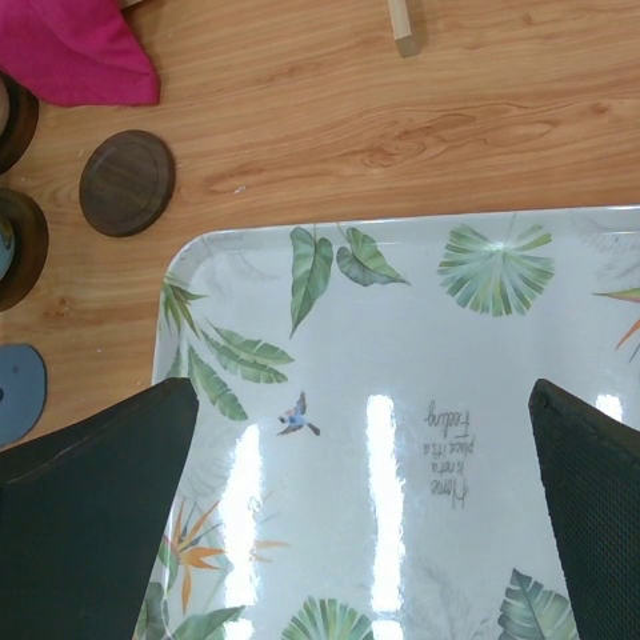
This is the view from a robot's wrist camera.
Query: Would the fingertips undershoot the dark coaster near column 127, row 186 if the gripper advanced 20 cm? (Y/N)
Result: Y
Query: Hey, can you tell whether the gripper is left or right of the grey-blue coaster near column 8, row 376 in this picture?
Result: right
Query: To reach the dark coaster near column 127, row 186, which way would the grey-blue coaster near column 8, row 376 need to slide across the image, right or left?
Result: right
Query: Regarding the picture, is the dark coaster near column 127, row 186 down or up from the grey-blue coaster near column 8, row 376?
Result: up
